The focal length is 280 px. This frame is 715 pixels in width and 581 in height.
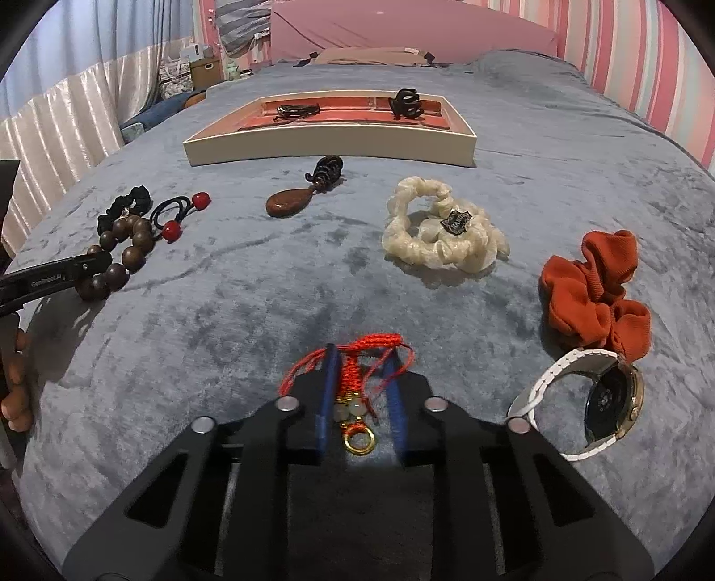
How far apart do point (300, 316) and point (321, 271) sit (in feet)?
0.099

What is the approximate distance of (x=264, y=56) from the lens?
4.795 feet

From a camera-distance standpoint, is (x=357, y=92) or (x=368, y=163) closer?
(x=368, y=163)

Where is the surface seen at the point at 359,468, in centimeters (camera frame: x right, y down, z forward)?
(0.1, 7.2, 9.2)

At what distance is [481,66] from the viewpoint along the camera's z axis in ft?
3.515

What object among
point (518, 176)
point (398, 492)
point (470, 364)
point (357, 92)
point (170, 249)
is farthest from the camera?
point (357, 92)

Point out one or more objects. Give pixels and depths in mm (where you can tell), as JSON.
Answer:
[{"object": "cream scrunchie", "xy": [442, 232]}, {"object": "brown teardrop pendant", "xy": [291, 200], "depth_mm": 192}, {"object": "red cord charm", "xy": [355, 373]}, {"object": "white-strapped watch", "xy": [595, 402]}, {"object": "orange scrunchie", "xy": [595, 290], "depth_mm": 113}, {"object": "cream jewelry tray", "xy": [330, 149], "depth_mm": 258}]

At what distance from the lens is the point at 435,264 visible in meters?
0.143

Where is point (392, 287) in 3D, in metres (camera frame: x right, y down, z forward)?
(0.019, 0.002, 0.148)

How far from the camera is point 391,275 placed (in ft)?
0.501

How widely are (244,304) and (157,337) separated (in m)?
0.058

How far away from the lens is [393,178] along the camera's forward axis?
0.226m

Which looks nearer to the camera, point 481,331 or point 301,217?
point 481,331

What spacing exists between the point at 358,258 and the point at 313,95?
1.352 feet

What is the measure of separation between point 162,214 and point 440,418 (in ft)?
0.908

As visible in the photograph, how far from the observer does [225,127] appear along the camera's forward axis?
33.2cm

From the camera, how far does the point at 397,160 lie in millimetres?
252

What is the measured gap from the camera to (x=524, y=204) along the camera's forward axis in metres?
0.208
